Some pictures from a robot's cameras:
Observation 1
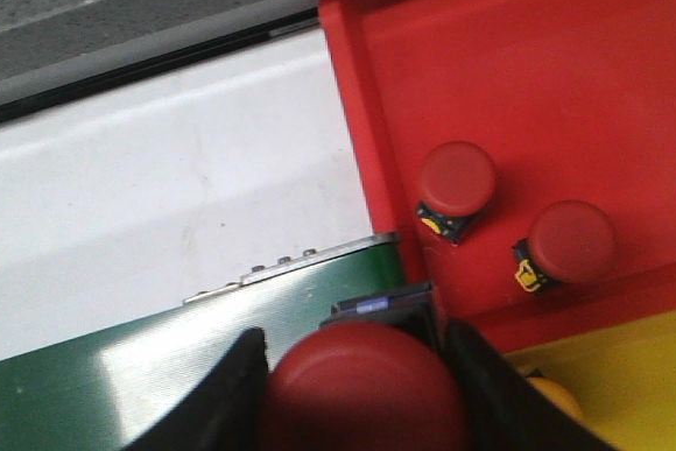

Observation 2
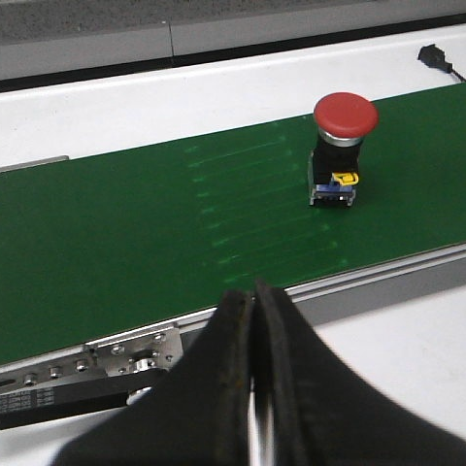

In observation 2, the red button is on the right.
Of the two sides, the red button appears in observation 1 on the right.
